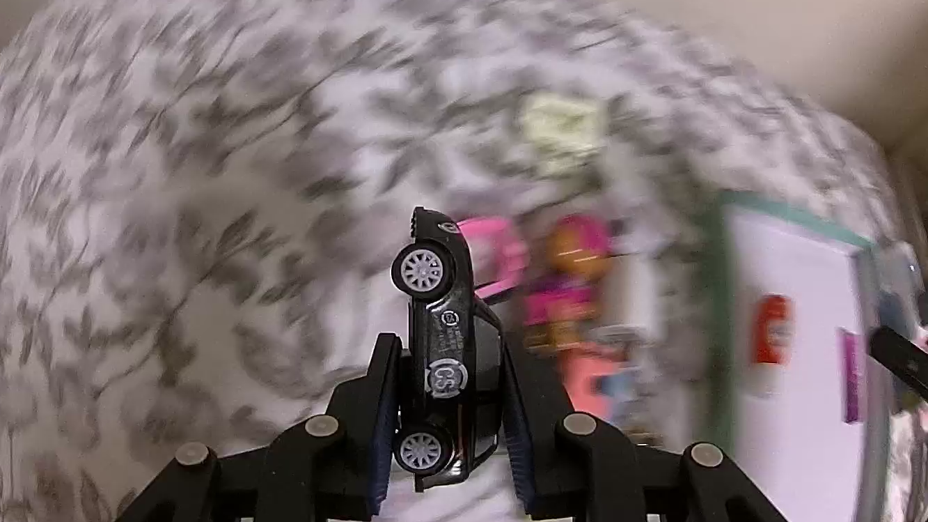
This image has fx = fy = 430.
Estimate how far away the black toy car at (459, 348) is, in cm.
11.3
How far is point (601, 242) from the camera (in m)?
0.229
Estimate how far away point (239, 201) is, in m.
0.254
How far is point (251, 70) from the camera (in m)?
0.302
